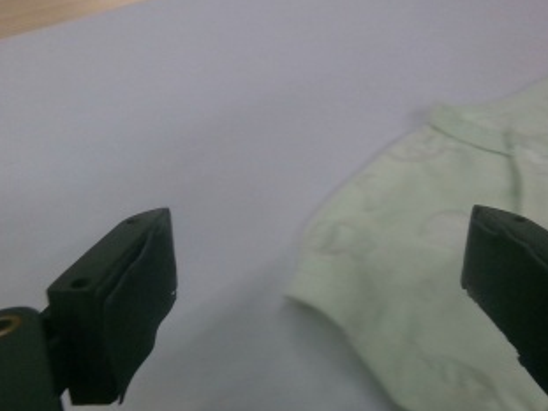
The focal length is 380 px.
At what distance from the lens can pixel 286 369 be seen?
0.12m

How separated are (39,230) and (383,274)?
0.13 meters

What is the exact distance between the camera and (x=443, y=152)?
0.17 metres

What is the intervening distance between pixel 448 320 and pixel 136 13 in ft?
0.72

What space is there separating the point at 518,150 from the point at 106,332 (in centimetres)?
17.9

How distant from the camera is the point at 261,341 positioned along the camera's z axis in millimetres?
126

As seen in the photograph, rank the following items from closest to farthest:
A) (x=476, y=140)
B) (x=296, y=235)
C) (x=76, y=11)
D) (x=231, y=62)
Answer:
(x=296, y=235) → (x=476, y=140) → (x=231, y=62) → (x=76, y=11)

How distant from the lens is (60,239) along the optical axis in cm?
14.4

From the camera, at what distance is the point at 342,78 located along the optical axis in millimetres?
193

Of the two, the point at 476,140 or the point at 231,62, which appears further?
the point at 231,62

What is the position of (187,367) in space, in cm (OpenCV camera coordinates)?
(-2.7, 5.1, 12.1)

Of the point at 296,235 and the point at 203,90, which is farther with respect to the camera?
the point at 203,90

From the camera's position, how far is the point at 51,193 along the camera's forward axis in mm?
154

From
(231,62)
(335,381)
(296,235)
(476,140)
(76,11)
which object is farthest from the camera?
(76,11)

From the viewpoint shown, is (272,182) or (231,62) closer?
(272,182)

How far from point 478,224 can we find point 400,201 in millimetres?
69

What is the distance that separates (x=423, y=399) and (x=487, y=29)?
0.21 meters

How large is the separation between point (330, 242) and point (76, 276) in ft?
0.31

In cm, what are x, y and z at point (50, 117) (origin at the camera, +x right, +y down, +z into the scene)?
(-10.2, -4.0, 17.5)

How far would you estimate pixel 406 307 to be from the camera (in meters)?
0.13

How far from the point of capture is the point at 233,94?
18.5 cm

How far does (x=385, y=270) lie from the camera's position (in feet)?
0.46

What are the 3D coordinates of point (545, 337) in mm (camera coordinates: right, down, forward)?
(49, 24, 67)
